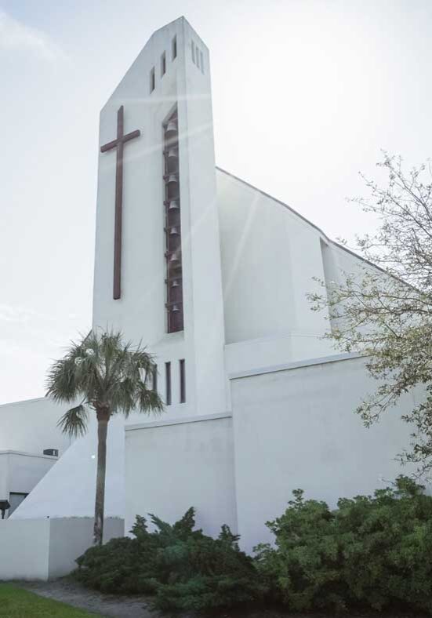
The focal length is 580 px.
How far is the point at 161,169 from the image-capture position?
30766 millimetres

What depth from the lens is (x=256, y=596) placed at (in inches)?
370

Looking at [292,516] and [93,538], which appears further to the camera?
[93,538]

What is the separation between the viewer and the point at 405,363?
978cm

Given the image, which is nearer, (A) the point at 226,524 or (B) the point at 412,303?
(B) the point at 412,303

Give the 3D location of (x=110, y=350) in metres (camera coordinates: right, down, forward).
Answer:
(-3.04, 1.20, 16.59)

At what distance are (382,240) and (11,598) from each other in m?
10.2

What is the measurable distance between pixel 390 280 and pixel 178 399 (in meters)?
16.7

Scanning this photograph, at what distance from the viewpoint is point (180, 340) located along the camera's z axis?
2683cm

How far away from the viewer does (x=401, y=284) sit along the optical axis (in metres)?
9.92

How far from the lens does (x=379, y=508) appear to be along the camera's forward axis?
966cm

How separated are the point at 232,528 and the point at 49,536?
16.4 feet

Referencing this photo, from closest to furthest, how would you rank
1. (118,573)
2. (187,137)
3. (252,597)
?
(252,597), (118,573), (187,137)

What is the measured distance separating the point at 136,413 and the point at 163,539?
45.0 feet

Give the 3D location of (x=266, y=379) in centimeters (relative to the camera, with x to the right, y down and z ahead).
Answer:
(118, 163, 1339)

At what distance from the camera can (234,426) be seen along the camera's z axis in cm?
1353

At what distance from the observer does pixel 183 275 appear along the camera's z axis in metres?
27.4

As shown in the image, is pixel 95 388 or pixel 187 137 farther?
pixel 187 137

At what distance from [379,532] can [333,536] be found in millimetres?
808

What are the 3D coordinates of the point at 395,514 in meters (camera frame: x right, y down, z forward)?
(2.91, 3.32, 9.38)

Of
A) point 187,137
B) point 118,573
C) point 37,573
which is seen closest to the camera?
point 118,573

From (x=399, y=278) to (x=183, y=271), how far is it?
1818 centimetres

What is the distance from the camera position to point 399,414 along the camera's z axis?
11.5 metres
